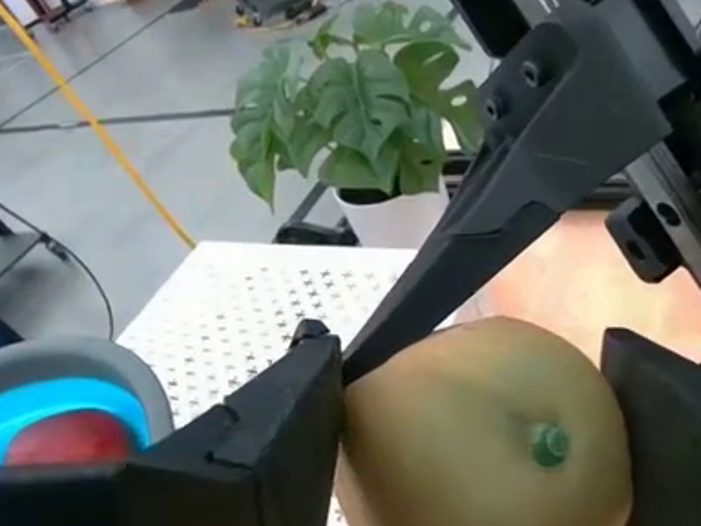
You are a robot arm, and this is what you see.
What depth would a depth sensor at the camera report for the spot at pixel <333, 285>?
13.7in

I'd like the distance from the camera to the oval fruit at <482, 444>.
3.2in

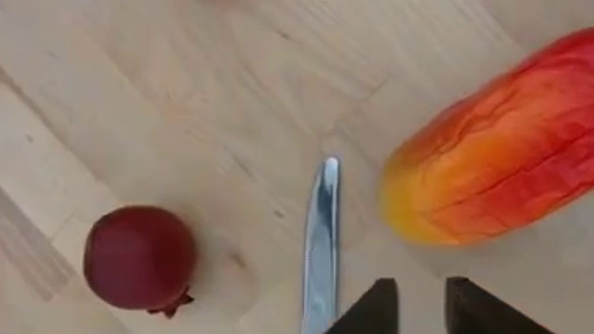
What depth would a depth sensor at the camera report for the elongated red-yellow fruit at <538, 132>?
6.2in

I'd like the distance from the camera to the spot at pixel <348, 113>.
9.1in

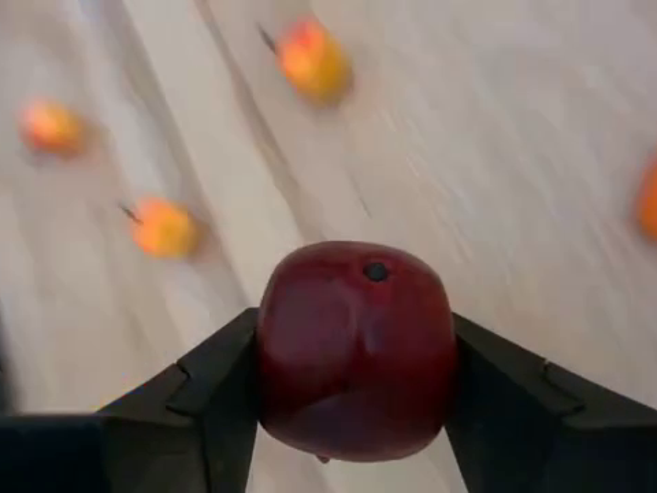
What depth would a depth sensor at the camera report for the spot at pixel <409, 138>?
7.4in

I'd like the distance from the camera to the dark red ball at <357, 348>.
3.1in

